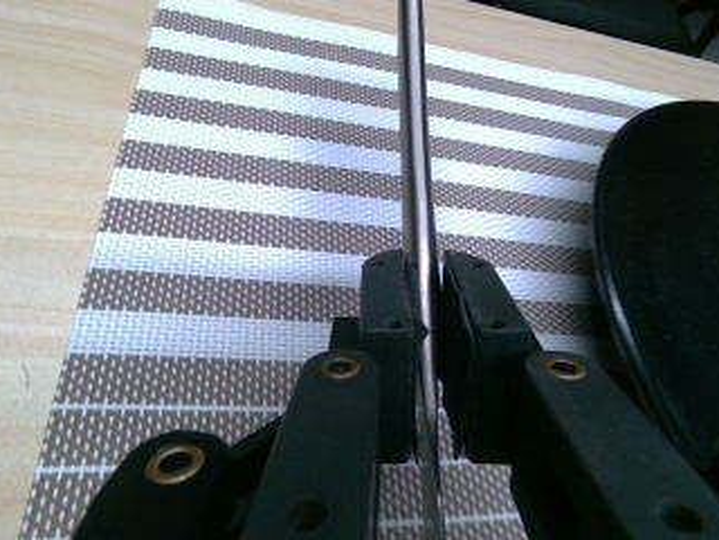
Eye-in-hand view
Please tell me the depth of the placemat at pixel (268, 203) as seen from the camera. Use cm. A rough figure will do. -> Somewhere near 15 cm.
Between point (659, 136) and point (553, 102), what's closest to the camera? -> I'd say point (659, 136).
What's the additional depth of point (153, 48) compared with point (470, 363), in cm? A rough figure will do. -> 9 cm more distance.
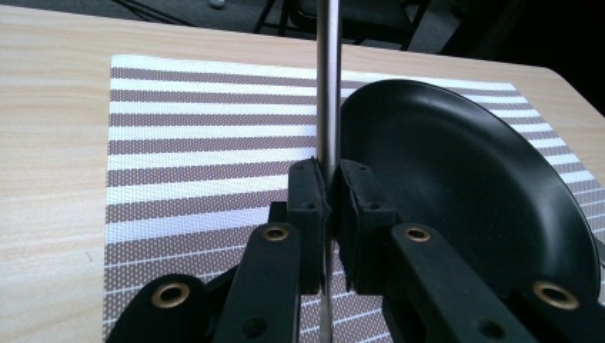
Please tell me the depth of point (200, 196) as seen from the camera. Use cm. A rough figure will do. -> Somewhere near 19 cm.
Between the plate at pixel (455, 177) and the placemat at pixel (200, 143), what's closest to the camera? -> I'd say the placemat.
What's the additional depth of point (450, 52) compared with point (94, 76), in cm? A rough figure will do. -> 120 cm more distance.
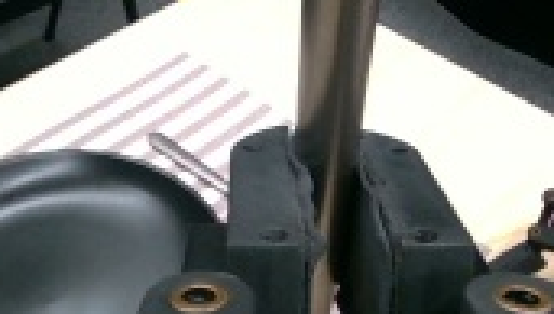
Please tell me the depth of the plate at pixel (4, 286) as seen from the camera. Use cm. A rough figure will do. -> Somewhere near 40 cm.
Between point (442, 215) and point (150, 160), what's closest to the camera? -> I'd say point (442, 215).
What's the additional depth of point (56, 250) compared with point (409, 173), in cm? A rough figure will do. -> 32 cm more distance.
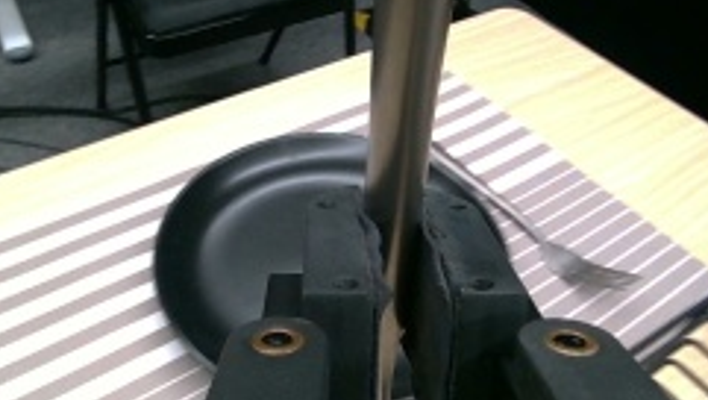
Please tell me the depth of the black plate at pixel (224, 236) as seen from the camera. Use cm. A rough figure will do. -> Somewhere near 40 cm.
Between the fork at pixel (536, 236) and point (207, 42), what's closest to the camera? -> I'd say the fork at pixel (536, 236).
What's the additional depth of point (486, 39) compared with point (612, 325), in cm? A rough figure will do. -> 22 cm more distance.
